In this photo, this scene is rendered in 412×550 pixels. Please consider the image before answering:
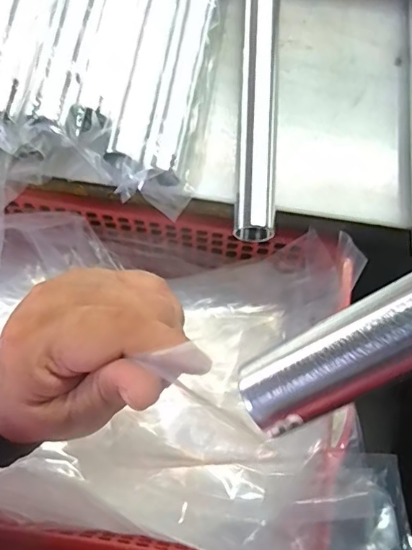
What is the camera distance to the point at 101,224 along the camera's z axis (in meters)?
0.451

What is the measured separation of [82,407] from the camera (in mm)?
202

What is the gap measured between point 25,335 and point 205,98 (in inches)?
10.44

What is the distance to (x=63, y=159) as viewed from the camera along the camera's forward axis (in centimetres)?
38.1

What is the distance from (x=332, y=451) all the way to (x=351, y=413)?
0.029 m

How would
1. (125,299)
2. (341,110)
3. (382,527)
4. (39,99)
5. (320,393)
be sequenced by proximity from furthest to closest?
(341,110), (39,99), (382,527), (125,299), (320,393)

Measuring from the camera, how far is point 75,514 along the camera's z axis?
1.116 ft

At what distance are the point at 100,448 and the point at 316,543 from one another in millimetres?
174

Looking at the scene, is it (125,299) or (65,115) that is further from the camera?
(65,115)

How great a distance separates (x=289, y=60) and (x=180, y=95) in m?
0.097

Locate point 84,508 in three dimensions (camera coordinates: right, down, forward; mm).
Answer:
(-85, 164, 345)

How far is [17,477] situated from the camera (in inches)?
13.20

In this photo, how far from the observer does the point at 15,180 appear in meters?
0.373

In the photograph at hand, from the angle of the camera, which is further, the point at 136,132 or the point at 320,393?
the point at 136,132

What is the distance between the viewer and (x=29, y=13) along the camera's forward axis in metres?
0.378

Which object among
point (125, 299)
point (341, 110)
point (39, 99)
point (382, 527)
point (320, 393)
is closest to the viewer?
point (320, 393)

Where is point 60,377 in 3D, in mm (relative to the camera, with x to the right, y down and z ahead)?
(-57, 41, 198)

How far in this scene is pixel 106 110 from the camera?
1.254ft

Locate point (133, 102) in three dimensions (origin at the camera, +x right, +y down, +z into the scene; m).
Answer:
(-0.052, -0.124, 0.384)

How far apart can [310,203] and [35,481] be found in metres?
0.279

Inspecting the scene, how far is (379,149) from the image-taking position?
387 millimetres

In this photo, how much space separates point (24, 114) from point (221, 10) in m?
0.181

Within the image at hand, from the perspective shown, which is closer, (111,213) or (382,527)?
(382,527)
